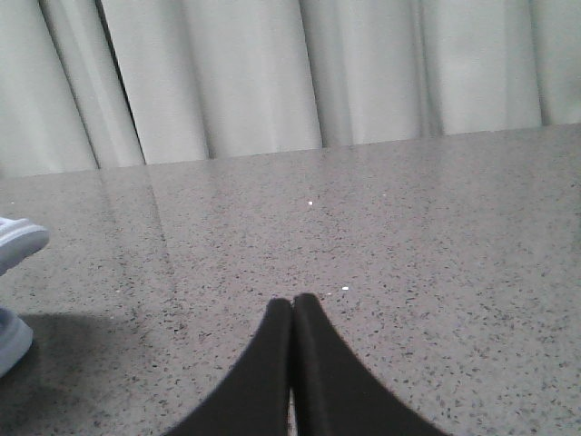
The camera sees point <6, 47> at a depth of sixty-two centimetres.
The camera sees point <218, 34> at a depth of sixty-one centimetres.
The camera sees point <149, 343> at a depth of twenty-seven centimetres.
